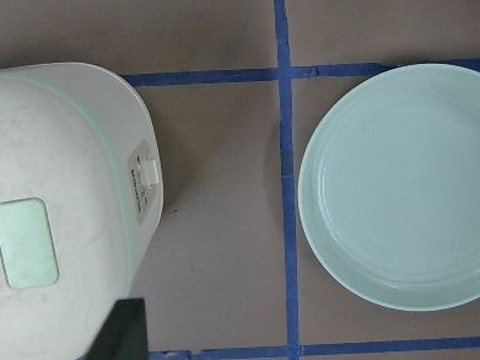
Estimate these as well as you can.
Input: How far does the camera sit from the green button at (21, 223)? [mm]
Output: 277 mm
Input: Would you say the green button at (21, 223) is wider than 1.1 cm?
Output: yes
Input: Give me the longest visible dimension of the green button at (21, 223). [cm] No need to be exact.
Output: 4 cm
